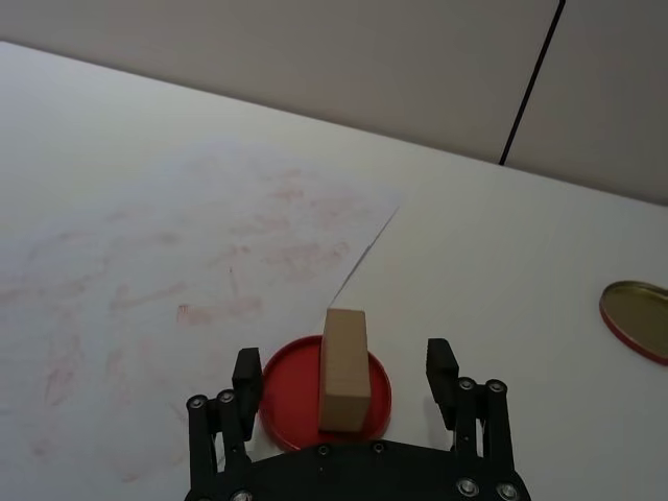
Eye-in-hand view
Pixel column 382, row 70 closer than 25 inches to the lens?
Yep.

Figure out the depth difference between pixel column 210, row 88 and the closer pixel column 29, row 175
5.7 inches.

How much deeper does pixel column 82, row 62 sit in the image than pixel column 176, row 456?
13.0 inches.

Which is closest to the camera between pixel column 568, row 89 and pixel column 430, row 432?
Pixel column 430, row 432.

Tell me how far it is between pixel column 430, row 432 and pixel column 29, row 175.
13.8 inches.

